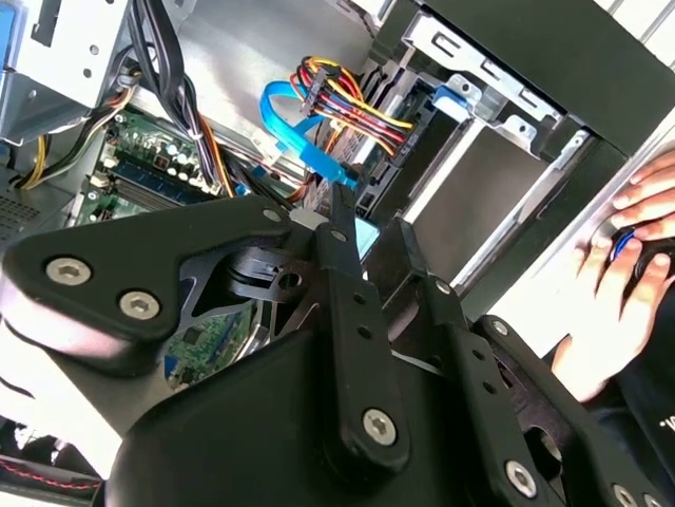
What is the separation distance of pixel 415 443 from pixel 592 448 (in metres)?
0.043

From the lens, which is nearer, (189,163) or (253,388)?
(253,388)

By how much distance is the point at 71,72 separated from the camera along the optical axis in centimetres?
16.8

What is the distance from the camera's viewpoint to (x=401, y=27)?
0.163 meters

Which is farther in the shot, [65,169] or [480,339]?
[65,169]

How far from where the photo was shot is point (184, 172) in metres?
0.333

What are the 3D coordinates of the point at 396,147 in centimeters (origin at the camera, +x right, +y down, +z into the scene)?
(2.8, -4.8, 19.7)

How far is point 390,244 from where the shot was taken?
0.150 metres

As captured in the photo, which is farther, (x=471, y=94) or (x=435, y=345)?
(x=471, y=94)

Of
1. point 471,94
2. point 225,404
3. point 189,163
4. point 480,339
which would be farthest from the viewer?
point 189,163

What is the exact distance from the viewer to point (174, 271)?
0.260 ft

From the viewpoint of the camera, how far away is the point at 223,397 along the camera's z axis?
0.066 metres

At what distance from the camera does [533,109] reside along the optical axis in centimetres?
18.3

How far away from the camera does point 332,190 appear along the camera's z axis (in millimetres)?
155

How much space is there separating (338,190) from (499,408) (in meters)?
0.098

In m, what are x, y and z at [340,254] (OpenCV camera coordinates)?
(0.001, 0.001, 0.114)

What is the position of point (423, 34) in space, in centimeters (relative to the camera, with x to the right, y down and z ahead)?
(3.5, -8.6, 16.5)

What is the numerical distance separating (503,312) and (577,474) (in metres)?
0.396

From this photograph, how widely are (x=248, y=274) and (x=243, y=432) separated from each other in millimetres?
57

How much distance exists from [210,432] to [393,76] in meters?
0.214

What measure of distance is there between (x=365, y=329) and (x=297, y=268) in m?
0.040

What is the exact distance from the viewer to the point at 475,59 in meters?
0.170

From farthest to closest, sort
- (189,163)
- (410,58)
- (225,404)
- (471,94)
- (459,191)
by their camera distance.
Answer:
(189,163) → (459,191) → (410,58) → (471,94) → (225,404)
